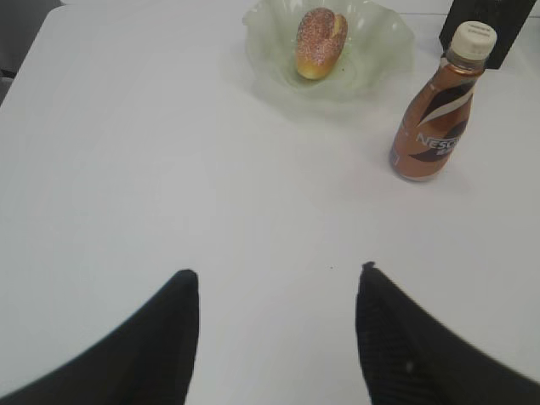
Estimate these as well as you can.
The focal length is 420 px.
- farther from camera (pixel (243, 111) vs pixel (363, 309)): pixel (243, 111)
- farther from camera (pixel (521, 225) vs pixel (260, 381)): pixel (521, 225)
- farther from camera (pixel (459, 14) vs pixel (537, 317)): pixel (459, 14)
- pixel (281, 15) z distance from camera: 53 cm
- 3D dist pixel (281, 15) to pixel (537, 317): 44 cm
